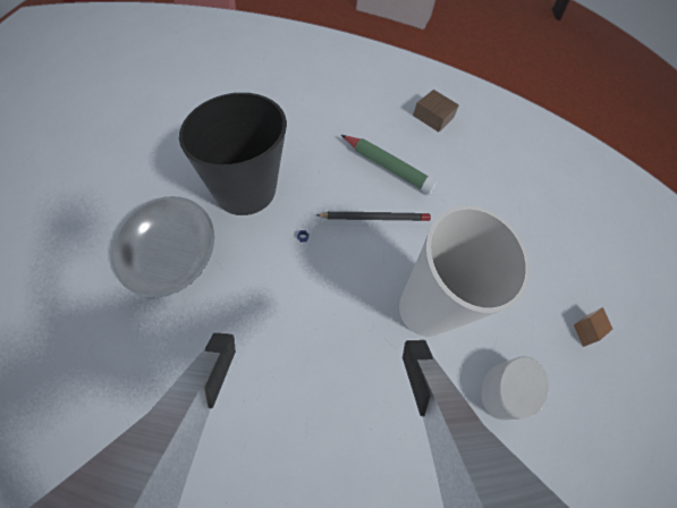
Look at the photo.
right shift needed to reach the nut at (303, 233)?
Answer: nope
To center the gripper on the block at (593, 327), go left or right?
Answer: right
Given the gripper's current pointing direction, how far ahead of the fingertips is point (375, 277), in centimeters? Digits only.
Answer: 14.2
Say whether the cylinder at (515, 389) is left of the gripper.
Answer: nope
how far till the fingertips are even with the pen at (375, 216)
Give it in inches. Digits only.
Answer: 7.0
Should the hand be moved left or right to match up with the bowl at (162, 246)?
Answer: left
